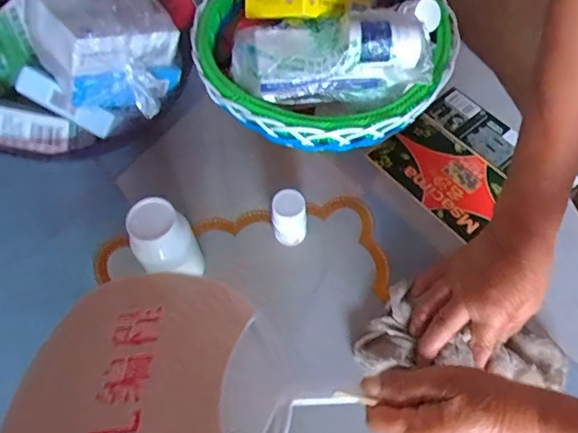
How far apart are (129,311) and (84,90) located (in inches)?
7.80

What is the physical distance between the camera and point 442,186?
520 mm

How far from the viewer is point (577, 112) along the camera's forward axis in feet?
1.095

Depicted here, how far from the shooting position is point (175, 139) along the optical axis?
22.19 inches

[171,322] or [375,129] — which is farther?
[375,129]

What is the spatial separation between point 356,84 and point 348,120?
35 mm

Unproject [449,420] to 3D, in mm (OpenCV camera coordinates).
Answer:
(94, 119, 288)

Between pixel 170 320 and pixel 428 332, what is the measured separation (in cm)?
21.6

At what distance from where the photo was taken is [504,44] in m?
1.590

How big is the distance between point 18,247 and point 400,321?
45.7cm

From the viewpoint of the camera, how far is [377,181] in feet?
1.740

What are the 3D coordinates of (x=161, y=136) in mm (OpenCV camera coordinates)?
(-146, -92, 564)

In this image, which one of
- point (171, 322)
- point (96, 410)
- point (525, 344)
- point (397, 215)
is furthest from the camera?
point (397, 215)

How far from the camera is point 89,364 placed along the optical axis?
37.0 centimetres

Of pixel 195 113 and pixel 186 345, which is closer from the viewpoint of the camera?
pixel 186 345

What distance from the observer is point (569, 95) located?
0.330 metres

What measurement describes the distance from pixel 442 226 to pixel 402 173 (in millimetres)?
75

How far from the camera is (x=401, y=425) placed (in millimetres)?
299

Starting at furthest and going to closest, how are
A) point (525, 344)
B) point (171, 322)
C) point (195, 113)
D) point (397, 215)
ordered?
point (195, 113) → point (397, 215) → point (525, 344) → point (171, 322)

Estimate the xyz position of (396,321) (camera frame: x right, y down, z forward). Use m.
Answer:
(0.096, 0.094, 0.439)

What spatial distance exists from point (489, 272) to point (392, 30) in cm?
21.5

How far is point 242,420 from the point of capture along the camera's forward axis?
326 mm

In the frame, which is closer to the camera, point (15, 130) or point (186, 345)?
point (186, 345)
